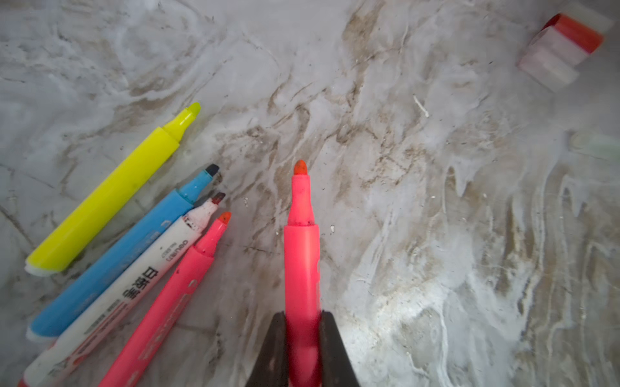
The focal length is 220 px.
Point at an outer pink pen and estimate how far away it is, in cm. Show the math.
Pixel: (132, 362)
Edge pixels: (158, 295), (181, 311)
Apparent size = √((181 - 158)² + (311 - 295)²) = 28 px
Real size ≈ 1.5 cm
Depth = focal length × real size / apparent size = 220 × 1.5 / 28 = 11.8 cm
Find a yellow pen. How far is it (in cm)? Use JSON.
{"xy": [50, 258], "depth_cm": 11.5}
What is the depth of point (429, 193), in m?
0.154
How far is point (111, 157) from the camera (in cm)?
13.7
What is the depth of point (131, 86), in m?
0.145
